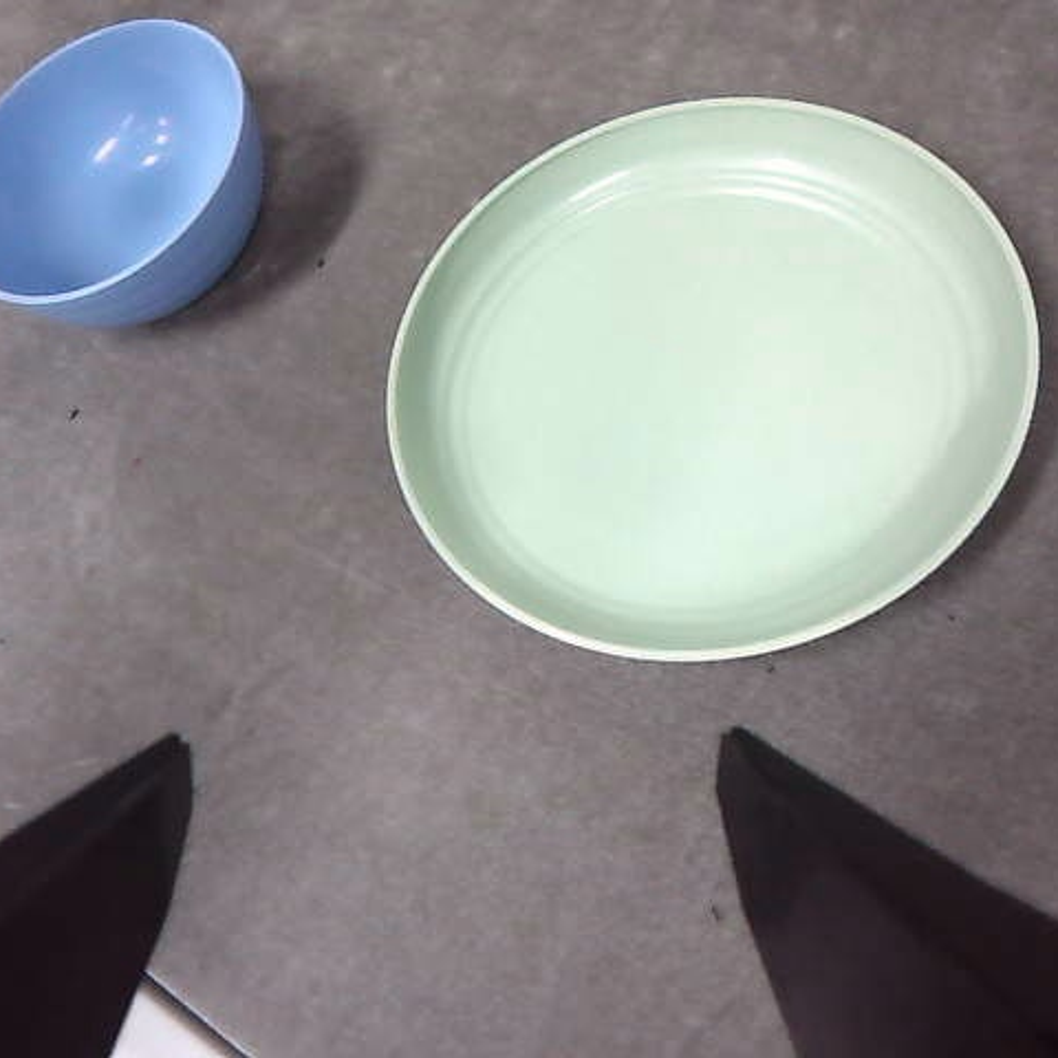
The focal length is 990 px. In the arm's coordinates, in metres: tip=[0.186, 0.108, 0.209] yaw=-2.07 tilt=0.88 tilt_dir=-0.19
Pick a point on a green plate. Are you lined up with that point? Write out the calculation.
Green plate: at (713, 380)
Going straight down, the gripper lands at: (677, 905)
Error right in the picture: about 0.028 m
Error up in the picture: about 0.163 m
Picture right, in the arm's axes = (cos(yaw), sin(yaw)) = (cos(-2.07), sin(-2.07)) = (-0.479, -0.878)
Picture up, in the arm's axes = (-sin(yaw), cos(yaw)) = (0.878, -0.479)
Move = error right * picture right + error up * picture up = 0.028 * (-0.479, -0.878) + 0.163 * (0.878, -0.479) = (0.130, -0.103) m
New position = tip + move = (0.186, 0.108) + (0.130, -0.103) = (0.316, 0.005) m
Length of the move = sqrt(0.130^2 + (-0.103)^2) = 0.166 m
Lined up (within 0.02 m)? 0.166 >= 0.02, so no
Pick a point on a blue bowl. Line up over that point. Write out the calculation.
Blue bowl: at (106, 186)
Going straight down, the gripper lands at: (677, 905)
Error right in the picture: about -0.219 m
Error up in the picture: about 0.300 m
Picture right, in the arm's axes = (cos(yaw), sin(yaw)) = (cos(-2.07), sin(-2.07)) = (-0.479, -0.878)
Picture up, in the arm's axes = (-sin(yaw), cos(yaw)) = (0.878, -0.479)
Move = error right * picture right + error up * picture up = -0.219 * (-0.479, -0.878) + 0.300 * (0.878, -0.479) = (0.368, 0.049) m
New position = tip + move = (0.186, 0.108) + (0.368, 0.049) = (0.554, 0.157) m
Length of the move = sqrt(0.368^2 + 0.049^2) = 0.371 m
Lined up before the move (within 0.02 m)? 0.371 >= 0.02, so no
